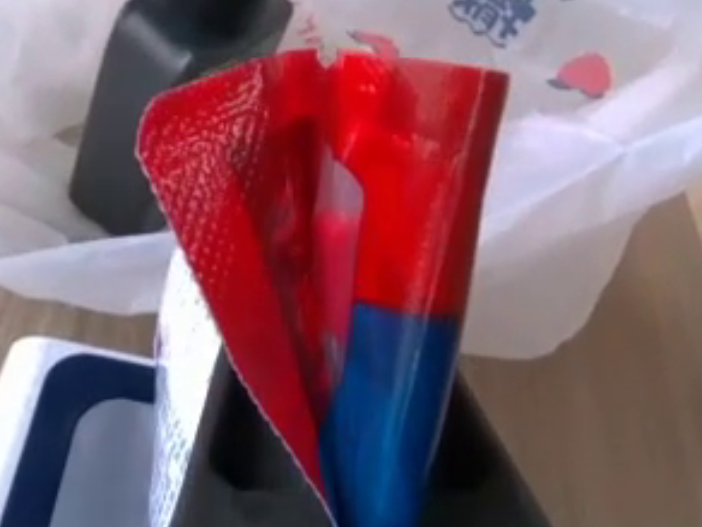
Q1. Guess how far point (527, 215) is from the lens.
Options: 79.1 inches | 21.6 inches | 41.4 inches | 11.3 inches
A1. 11.3 inches

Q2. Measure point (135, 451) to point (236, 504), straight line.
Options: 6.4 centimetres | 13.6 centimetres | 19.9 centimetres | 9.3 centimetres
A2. 13.6 centimetres

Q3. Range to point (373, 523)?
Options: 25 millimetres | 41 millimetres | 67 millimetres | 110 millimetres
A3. 67 millimetres

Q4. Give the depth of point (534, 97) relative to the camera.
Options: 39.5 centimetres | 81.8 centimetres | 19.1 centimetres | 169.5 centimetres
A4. 39.5 centimetres

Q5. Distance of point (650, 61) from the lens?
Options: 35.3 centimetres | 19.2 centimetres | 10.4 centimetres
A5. 35.3 centimetres

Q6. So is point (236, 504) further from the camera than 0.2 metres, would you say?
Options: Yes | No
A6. No

